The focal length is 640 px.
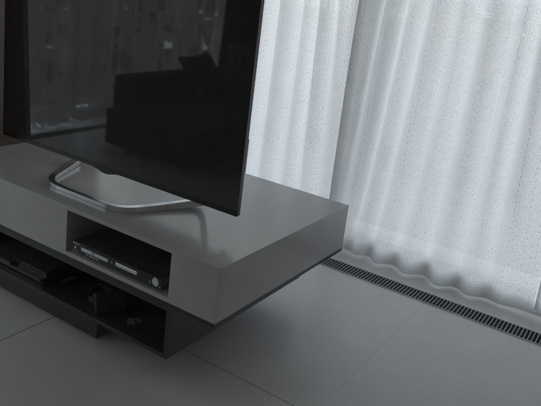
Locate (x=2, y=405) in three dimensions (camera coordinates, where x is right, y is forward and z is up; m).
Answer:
(-0.82, 2.03, -0.62)

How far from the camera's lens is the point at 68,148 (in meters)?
2.52

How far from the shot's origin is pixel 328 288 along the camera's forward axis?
10.1 ft

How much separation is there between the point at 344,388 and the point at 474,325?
2.81 ft

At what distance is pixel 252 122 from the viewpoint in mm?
3658

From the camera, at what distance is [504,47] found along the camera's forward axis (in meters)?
2.84

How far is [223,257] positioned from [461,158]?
1466 mm

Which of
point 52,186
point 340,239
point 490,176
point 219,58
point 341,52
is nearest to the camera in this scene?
point 219,58

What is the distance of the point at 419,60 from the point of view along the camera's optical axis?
305 cm

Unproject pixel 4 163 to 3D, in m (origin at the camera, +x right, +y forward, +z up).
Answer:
(-1.09, 2.62, 0.16)

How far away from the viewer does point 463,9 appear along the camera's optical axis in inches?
112

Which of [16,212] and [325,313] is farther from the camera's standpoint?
[325,313]

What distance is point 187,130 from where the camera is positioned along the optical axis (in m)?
2.17

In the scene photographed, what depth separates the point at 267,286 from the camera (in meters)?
2.24

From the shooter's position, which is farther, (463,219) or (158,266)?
(463,219)

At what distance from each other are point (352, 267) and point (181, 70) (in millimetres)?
1582

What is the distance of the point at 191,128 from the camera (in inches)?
84.9

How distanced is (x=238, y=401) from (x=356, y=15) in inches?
75.9

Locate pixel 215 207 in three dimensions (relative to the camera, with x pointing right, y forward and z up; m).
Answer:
(-0.19, 2.17, -0.01)

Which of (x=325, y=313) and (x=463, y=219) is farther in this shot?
(x=463, y=219)

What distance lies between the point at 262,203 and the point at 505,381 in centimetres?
114

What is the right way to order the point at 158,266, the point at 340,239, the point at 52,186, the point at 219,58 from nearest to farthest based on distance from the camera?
the point at 219,58, the point at 158,266, the point at 52,186, the point at 340,239

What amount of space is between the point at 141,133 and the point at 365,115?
1.31 m
